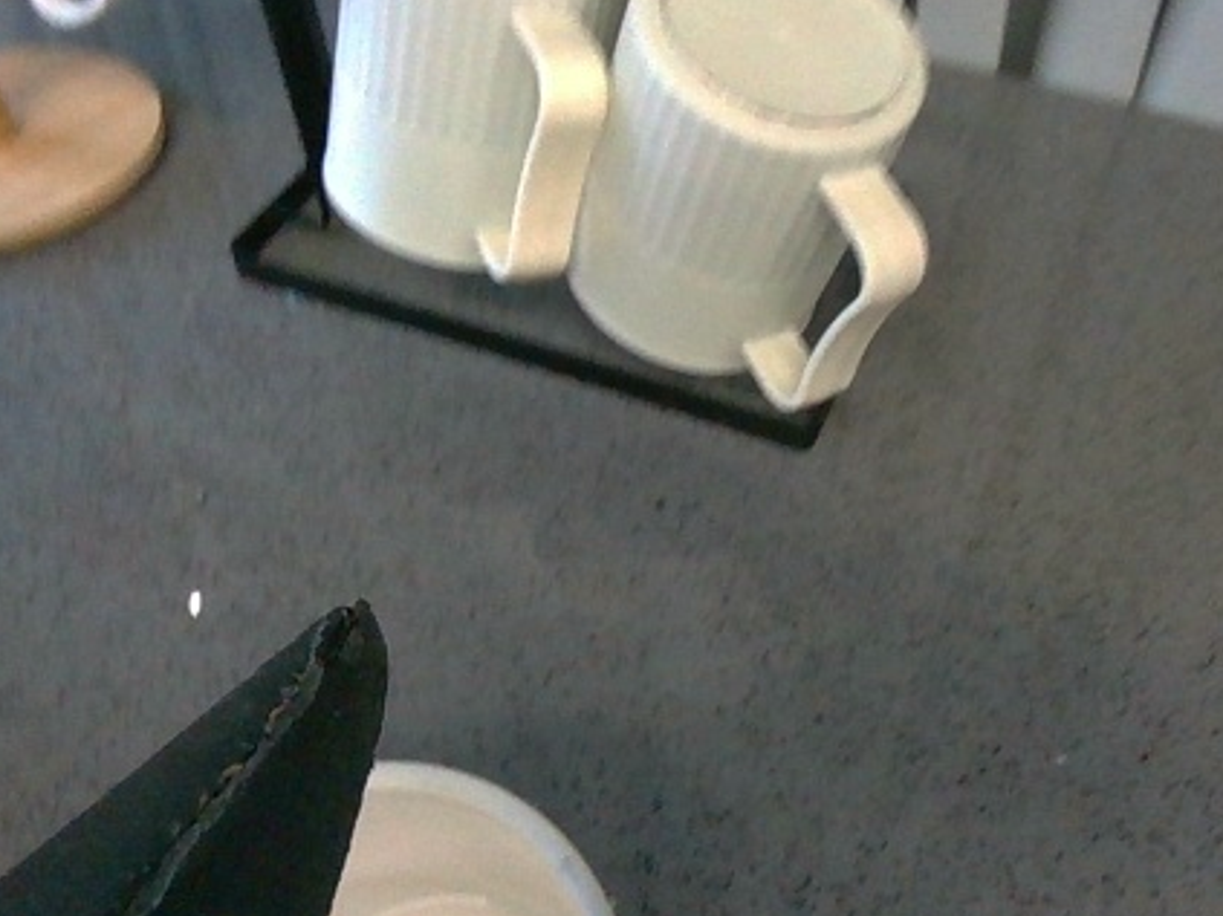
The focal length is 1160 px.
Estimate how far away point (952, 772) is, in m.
0.311
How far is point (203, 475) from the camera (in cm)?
37.1
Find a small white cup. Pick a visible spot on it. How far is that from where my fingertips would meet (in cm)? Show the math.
Where the fingertips would meet: pixel (812, 628), depth ≈ 10.0 cm
Small white cup: pixel (767, 73), depth ≈ 27.6 cm
Forward = object depth - fingertip depth = 27.6 - 10.0 = 17.6 cm
Right of the fingertips ≈ 0.3 cm
Down from the fingertips ≈ -9.3 cm
Straight-line distance = sqrt(forward^2 + right^2 + down^2) = sqrt(17.6^2 + 0.3^2 + (-9.3)^2) = 19.9 cm
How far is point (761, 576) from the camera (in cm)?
35.3
